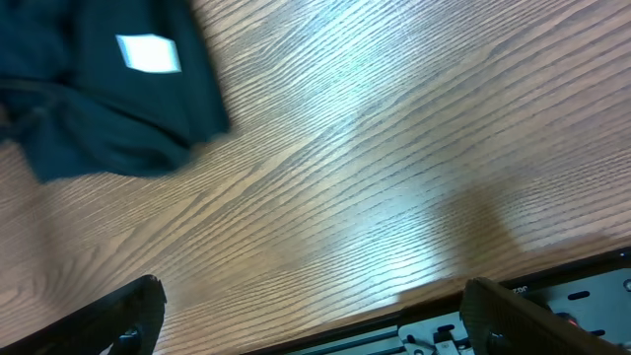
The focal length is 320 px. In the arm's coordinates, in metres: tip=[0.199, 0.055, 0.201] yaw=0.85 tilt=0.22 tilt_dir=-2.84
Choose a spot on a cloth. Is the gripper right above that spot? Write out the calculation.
Cloth: at (112, 114)
Where the gripper would land: (357, 144)
Offset right in the image ≈ -0.252 m
Offset up in the image ≈ 0.020 m
Image right, in the arm's axes = (cos(yaw), sin(yaw)) = (cos(0.85), sin(0.85)) = (0.660, 0.751)
Image up, in the arm's axes = (-sin(yaw), cos(yaw)) = (-0.751, 0.660)
Move = offset right · image right + offset up · image up = -0.252 · (0.660, 0.751) + 0.020 · (-0.751, 0.660) = (-0.181, -0.176) m
Target = tip + move = (0.199, 0.055) + (-0.181, -0.176) = (0.018, -0.121) m
Distance to move = √((-0.181)² + (-0.176)²) = 0.252 m
Lined up (within 0.02 m)? 0.252 ≥ 0.02, so no
